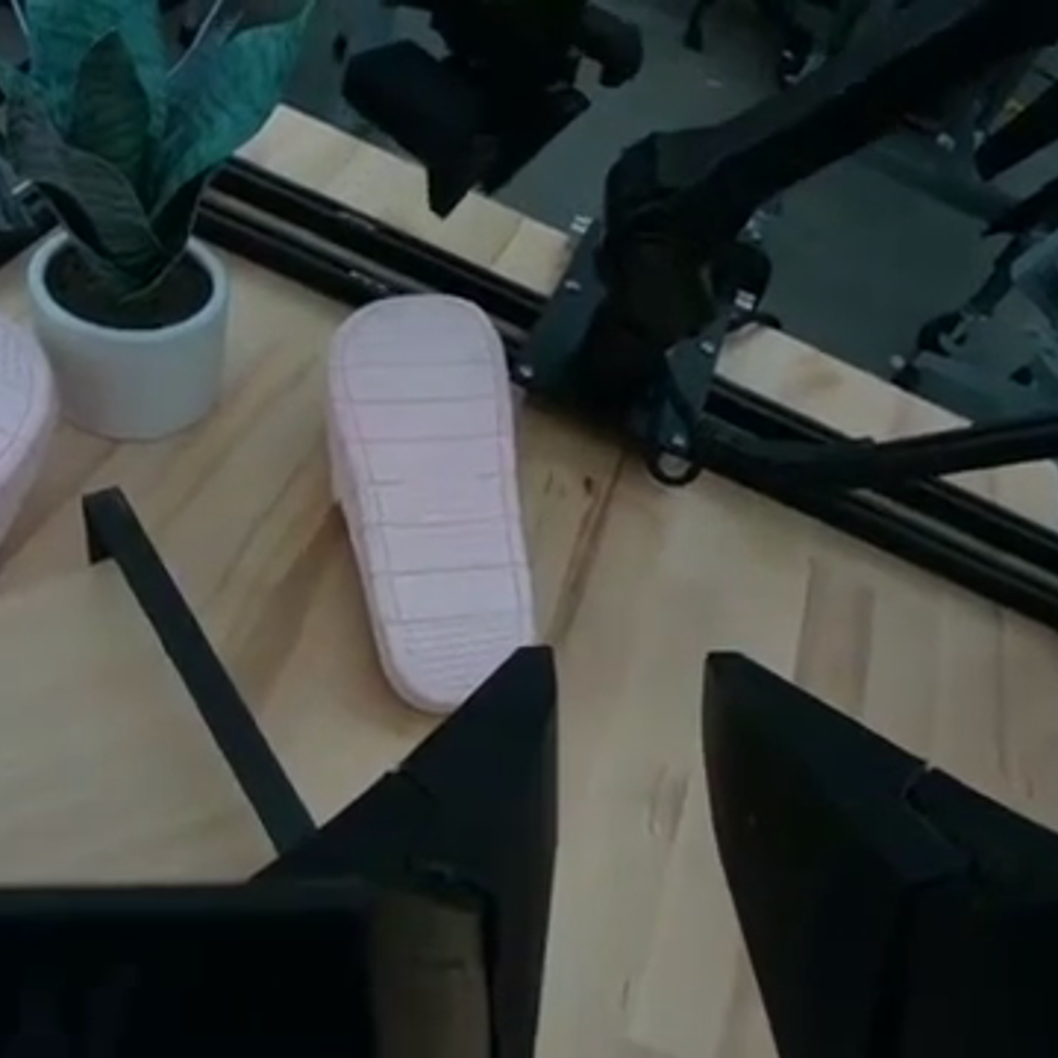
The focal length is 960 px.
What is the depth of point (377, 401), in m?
0.50
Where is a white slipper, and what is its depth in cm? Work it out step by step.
Pixel: (424, 465)
Endpoints: (345, 512), (514, 496)
Span in pixels = √((514 − 345)² + (512 − 496)²) = 170 px
Real span ≈ 8.7 cm
Depth = focal length × real span ÷ span in pixels = 960 × 8.7 ÷ 170 = 49.1 cm
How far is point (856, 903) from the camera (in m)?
0.07
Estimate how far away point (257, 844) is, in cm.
26.3
